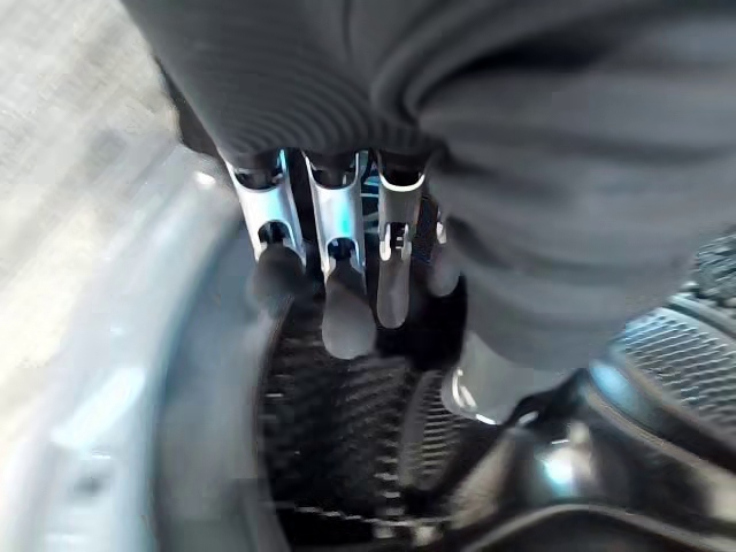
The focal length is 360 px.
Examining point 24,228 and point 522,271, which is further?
point 24,228

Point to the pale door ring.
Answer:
[104,403]

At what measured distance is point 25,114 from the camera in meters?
0.366

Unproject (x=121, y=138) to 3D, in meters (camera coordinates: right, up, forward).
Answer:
(-0.285, 0.179, 0.405)

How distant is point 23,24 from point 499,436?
0.513m

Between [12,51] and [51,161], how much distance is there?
0.109m

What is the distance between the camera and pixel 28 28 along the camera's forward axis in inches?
12.76

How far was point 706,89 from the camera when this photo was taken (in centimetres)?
4.0

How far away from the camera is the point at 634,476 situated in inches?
4.45

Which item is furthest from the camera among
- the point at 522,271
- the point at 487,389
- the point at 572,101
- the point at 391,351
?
the point at 391,351

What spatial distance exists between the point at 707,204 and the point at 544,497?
0.339 feet

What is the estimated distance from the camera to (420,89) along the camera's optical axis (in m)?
0.053

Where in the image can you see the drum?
(345, 426)

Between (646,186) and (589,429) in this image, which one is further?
(589,429)

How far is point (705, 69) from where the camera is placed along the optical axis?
3.9 centimetres

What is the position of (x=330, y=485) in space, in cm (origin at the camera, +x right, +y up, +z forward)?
(-1.6, -6.7, 12.9)

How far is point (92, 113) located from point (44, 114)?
4.5 cm

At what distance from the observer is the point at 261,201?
0.360ft

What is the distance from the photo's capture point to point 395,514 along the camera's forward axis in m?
0.125
